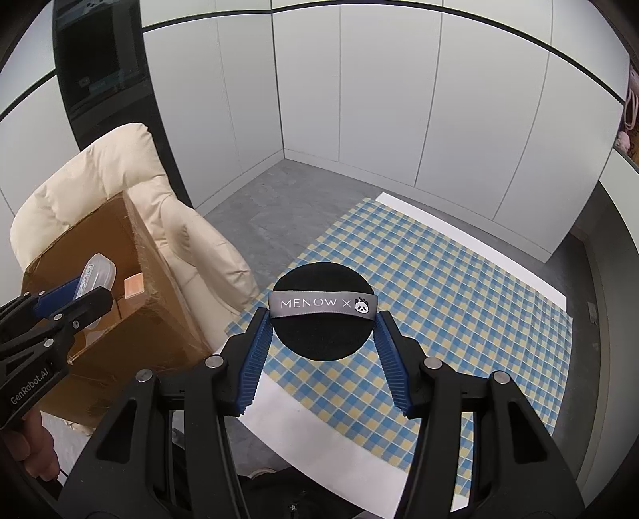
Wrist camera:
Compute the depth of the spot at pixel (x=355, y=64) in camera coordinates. 36.0 inches.
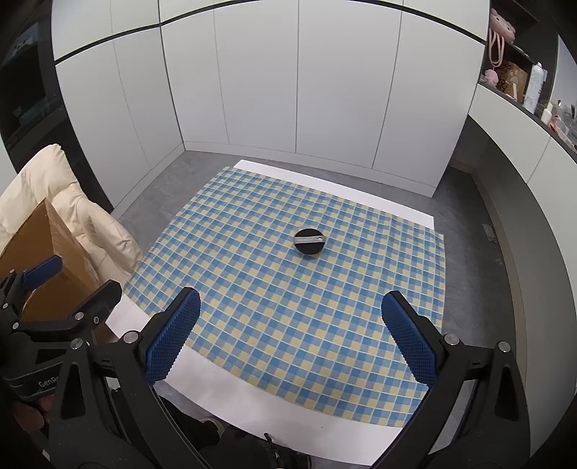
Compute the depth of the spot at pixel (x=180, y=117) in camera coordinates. 51.7 inches.
